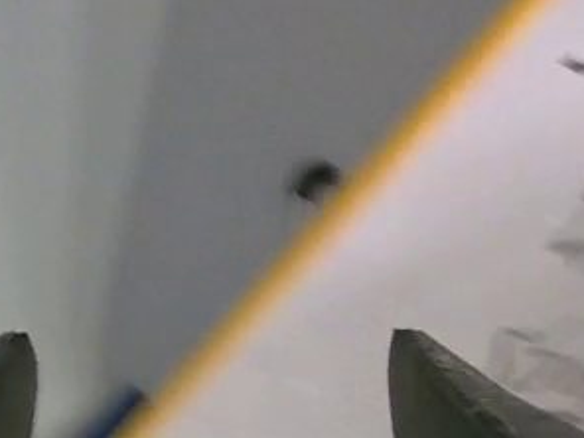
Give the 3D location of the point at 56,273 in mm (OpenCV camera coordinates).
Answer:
(-88, 20, 311)

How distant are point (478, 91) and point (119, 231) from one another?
164 millimetres

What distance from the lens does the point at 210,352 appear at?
264 millimetres

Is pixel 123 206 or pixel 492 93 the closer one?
pixel 492 93

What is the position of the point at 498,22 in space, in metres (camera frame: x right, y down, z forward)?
(0.049, -0.047, 0.209)

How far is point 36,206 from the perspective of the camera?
306mm

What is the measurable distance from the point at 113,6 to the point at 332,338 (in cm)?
15.7

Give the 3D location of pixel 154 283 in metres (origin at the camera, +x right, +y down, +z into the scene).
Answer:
(-0.056, 0.026, 0.338)

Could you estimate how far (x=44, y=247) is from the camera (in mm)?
308

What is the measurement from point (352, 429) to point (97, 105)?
0.157 m

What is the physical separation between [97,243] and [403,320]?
121mm

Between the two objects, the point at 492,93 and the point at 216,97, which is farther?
the point at 216,97

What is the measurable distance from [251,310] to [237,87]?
143 mm

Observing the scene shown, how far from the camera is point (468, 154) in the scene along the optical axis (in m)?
0.231

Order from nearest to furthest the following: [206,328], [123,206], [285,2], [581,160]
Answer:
[581,160] < [123,206] < [206,328] < [285,2]

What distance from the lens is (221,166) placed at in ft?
1.186

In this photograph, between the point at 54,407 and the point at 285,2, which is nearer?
the point at 54,407

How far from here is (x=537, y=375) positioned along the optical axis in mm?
338

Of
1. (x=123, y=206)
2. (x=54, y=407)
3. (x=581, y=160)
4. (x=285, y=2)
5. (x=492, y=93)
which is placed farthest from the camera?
(x=285, y=2)

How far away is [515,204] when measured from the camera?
0.828ft

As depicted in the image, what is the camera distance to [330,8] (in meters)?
0.406

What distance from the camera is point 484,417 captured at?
0.102 metres

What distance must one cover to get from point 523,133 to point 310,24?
185 mm
